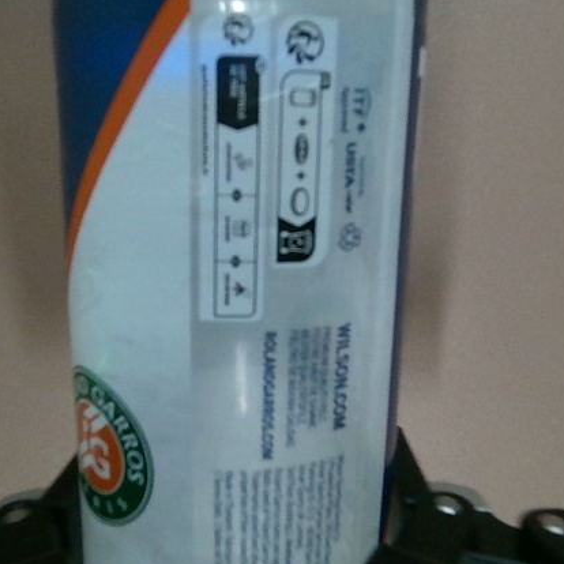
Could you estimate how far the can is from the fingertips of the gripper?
125 mm
